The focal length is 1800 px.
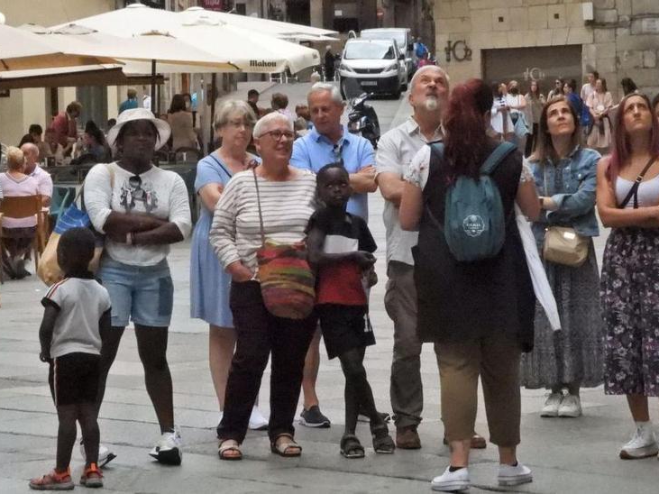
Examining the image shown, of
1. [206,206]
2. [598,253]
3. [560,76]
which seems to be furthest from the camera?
[560,76]

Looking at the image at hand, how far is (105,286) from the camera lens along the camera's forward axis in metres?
8.02

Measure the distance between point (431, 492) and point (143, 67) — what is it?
1569cm

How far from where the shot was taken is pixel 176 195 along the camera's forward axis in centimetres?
814

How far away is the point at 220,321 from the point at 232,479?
1216 mm

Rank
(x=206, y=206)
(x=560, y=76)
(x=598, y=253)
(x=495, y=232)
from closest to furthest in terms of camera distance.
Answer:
(x=495, y=232) < (x=206, y=206) < (x=598, y=253) < (x=560, y=76)

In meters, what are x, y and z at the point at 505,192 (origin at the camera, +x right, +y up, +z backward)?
(0.71, 0.22, -7.30)

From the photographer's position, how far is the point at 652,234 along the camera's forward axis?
8122 millimetres

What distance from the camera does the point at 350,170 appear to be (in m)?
8.76

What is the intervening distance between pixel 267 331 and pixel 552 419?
179 centimetres

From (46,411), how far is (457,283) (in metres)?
3.22

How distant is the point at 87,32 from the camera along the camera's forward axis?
19.1m

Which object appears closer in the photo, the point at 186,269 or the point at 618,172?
the point at 618,172

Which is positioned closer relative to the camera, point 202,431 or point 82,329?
point 82,329

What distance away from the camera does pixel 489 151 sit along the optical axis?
287 inches

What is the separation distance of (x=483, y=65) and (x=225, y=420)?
46.9 metres

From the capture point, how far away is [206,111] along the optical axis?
126 feet

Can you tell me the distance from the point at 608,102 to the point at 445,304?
29.8m

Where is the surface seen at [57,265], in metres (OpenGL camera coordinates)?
(-1.19, -0.08, -7.84)

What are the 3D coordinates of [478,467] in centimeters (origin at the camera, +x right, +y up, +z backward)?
(65, -97, -793)

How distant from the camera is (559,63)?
53.3 m

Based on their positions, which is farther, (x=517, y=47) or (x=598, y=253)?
(x=517, y=47)

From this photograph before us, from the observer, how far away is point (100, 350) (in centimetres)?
758
